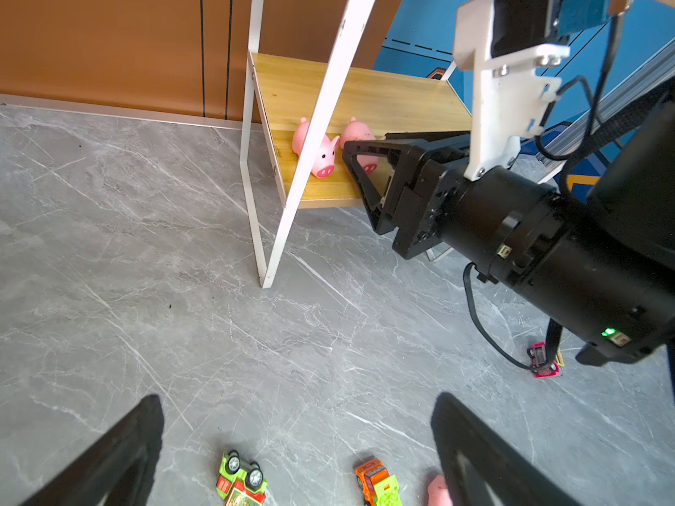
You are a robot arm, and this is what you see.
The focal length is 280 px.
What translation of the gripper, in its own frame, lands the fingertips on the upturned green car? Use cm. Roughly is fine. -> Head 5 centimeters left, 19 centimeters down and 8 centimeters forward.
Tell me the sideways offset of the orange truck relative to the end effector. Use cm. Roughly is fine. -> It comes to 8 centimeters right.
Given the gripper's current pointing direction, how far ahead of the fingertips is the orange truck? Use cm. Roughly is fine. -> Close to 8 centimeters.
